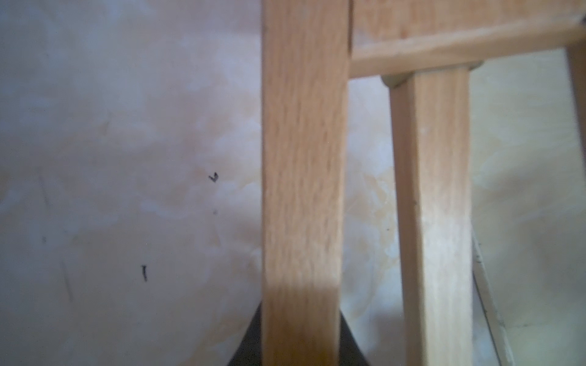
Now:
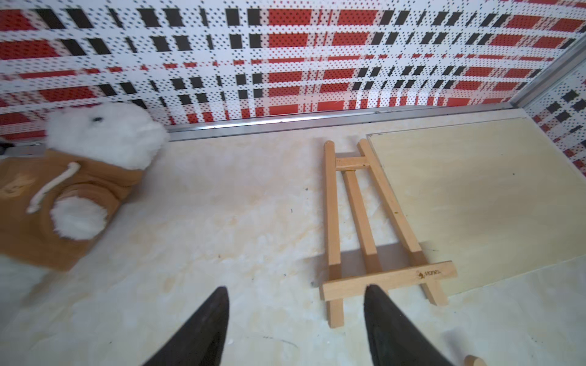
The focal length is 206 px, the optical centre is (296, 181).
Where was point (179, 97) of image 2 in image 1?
out of view
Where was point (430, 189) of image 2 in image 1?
[504, 167]
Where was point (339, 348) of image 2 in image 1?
out of view
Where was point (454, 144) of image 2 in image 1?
[537, 70]
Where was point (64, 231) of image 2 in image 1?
out of view
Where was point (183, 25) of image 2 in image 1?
out of view
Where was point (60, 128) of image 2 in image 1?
out of view
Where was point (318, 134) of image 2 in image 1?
out of view
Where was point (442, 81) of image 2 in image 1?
out of view
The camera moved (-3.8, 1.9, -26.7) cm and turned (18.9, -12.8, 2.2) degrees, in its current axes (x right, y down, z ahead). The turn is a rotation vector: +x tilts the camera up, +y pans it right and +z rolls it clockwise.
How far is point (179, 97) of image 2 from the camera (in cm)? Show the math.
Match in image 1: out of view, so can't triangulate
Depth by eye ≈ 39.2 cm
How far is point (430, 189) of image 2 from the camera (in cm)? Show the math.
Match in image 1: (504, 167)
Lens distortion: small
Corrected for the turn = (504, 167) rotated by (-18.9, 12.8, -2.2) degrees = (637, 231)
Disparity in x = 637 - 430 = 207 px
Pixels from centre = 637 - 296 = 341 px
Depth = (focal length · move right - pixels from centre · move ahead) / disparity = (206 · (-3.8) - 341 · (-26.7)) / 207 = (-782.8 - (-9104.7)) / 207 = 8321.9 / 207 = 40.2 cm
